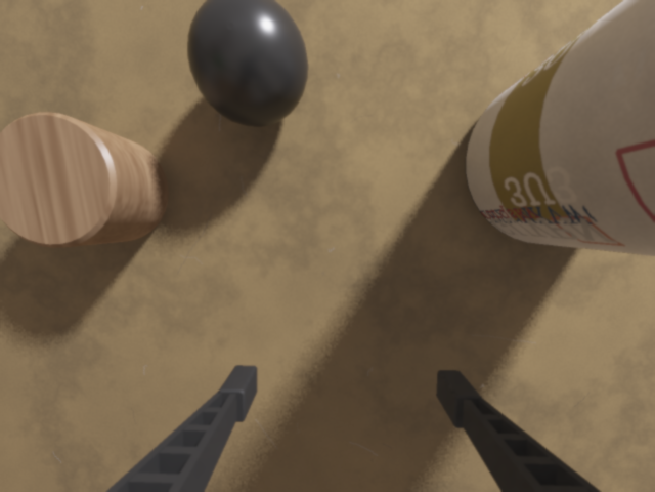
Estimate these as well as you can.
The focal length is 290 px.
How much is the distance from the ball located at x=248, y=59 to the cylinder located at x=77, y=183? In millimetres, please. Just the number.
Answer: 68
Depth to the ball located at x=248, y=59, please. In millimetres, please. Just the number.
Answer: 82
From where the camera stands, is the cylinder located at x=77, y=183 or the spot at pixel x=118, y=310 closer?
Answer: cylinder located at x=77, y=183
How much distance separates the camera from the spot at pixel x=537, y=300? In millimetres, please. Just the number.
Answer: 124
Could you work out the distance between the spot at pixel x=216, y=171 and the spot at pixel x=118, y=310? In millimetres, please. Just the number.
Answer: 77
Looking at this photo, what's the depth of the spot at pixel x=151, y=414? In millimetres, please. Just the number.
Answer: 133
How far is the spot at pixel x=82, y=40 located from the spot at pixel x=8, y=8? In millimetres, please. Just the number.
Answer: 33
The spot at pixel x=216, y=171 closer than 80 millimetres to the lens?
Answer: no
